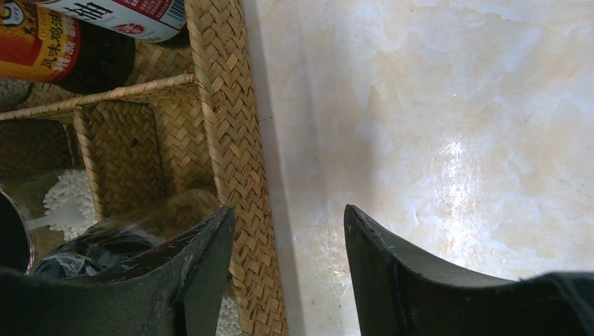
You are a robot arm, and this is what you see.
What's the camera's distance to the spot at pixel (12,167)? Use centimetres. Digits only.
Answer:
20.6
If I drew a straight line from the spot at pixel (76,47) to the spot at pixel (515,73), how long would it be? Use centimetres. Digits only.
Answer:
24.7
Work out how far the spot at pixel (76,47) is from the camera's viewpoint. Use centimetres. Digits only.
Answer:
17.2
What distance separates the spot at pixel (155,143) from the spot at pixel (465,236)? Use centimetres. Digits only.
Answer:
22.0
If you measured from the camera, how much farther would the spot at pixel (131,76) be than the spot at pixel (515,73)? Use centimetres. Digits only.
Answer:
5.8
